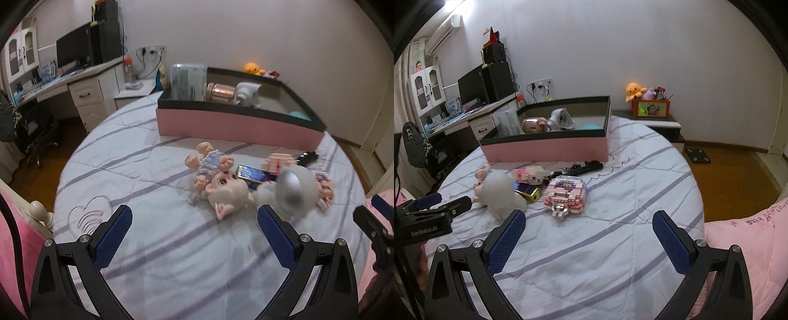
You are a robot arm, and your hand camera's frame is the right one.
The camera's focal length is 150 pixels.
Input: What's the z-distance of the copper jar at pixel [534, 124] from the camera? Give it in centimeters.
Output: 31.1 cm
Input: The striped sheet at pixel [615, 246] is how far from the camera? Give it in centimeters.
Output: 13.4 cm
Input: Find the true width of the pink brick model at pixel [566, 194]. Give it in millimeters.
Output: 50 mm
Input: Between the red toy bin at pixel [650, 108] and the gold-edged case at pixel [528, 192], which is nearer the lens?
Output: the gold-edged case
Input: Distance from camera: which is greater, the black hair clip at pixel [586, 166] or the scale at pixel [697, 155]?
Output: the scale
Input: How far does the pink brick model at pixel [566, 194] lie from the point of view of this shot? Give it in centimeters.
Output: 17.2 cm
